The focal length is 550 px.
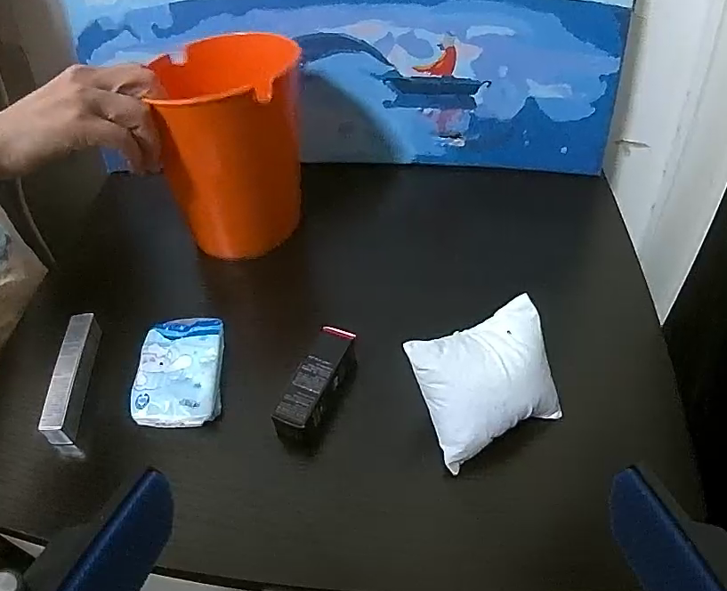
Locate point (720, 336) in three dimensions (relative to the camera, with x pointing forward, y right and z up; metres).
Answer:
(0.419, 0.320, -0.034)

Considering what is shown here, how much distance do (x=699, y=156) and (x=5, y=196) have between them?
2.261 feet

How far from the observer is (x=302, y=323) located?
37.5cm

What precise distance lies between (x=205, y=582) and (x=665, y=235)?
1.773ft

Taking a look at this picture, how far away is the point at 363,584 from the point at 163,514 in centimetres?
18.8

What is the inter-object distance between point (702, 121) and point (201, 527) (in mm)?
525

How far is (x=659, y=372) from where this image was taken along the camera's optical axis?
1.085ft

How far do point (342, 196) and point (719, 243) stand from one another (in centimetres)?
34.3

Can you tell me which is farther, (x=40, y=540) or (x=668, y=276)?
(x=668, y=276)

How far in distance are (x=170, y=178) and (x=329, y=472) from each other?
0.751ft

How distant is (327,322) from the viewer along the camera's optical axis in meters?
0.37

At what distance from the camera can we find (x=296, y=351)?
14.12 inches

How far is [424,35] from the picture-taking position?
0.41 m

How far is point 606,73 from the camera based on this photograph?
0.41 metres

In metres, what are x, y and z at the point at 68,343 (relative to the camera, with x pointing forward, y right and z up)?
(0.347, -0.208, -0.031)

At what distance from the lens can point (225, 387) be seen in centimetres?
34.1

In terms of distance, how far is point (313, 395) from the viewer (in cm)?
31.0

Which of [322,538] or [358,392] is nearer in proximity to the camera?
[322,538]

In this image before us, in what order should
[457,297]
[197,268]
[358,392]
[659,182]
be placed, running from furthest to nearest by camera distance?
[659,182], [197,268], [457,297], [358,392]

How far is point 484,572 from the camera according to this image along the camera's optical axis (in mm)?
253

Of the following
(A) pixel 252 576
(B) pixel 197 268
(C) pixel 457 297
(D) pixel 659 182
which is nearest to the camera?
(A) pixel 252 576

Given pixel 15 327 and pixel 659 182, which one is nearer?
pixel 15 327

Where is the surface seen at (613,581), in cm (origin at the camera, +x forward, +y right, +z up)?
(24.1, 13.1, -15.1)
